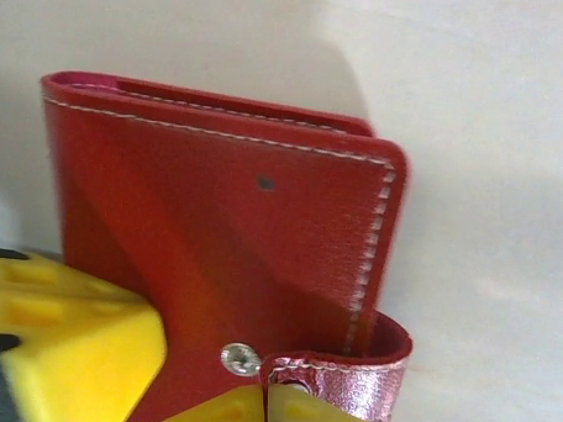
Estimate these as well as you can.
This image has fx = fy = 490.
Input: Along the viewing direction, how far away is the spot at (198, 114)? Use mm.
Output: 90 mm.
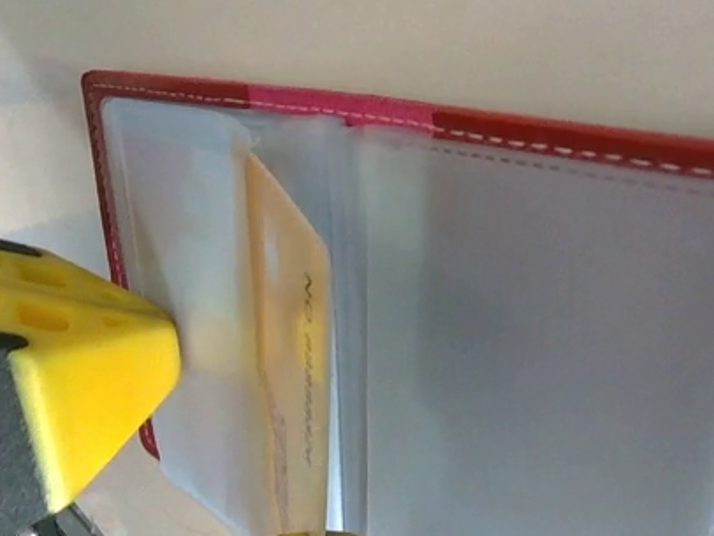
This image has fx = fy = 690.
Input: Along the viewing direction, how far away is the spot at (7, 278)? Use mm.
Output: 138 mm.
